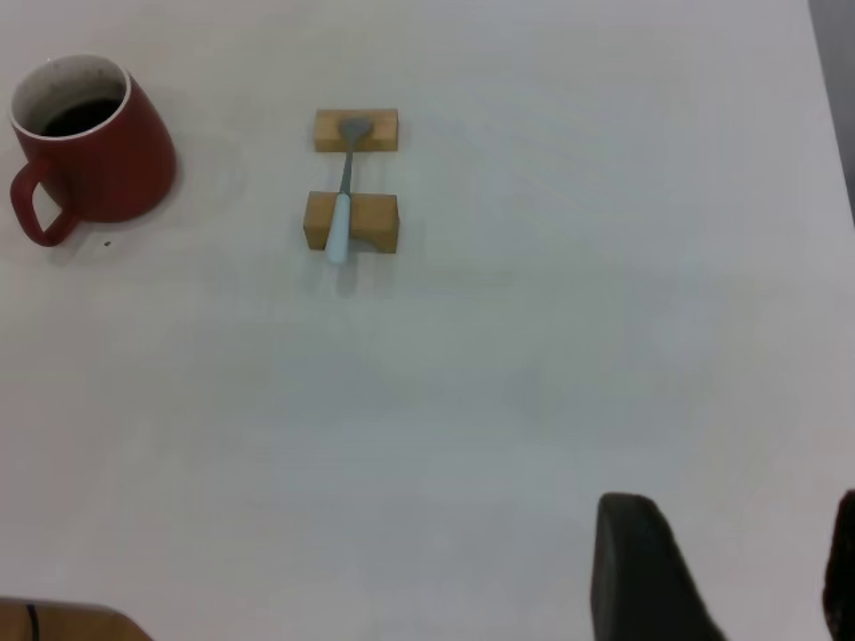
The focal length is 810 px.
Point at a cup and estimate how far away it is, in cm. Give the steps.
Position in the image: (94, 140)
Endpoints: (54, 60), (108, 222)
Apparent span = √((108 − 54)² + (222 − 60)²) = 171 px
True span ≈ 11.2 cm
Distance = focal length × true span / apparent span = 810 × 11.2 / 171 = 53.1 cm
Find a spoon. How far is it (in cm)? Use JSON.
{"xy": [341, 200], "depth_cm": 54.1}
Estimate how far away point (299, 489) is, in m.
0.473
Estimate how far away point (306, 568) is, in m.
0.451
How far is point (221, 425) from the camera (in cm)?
49.5
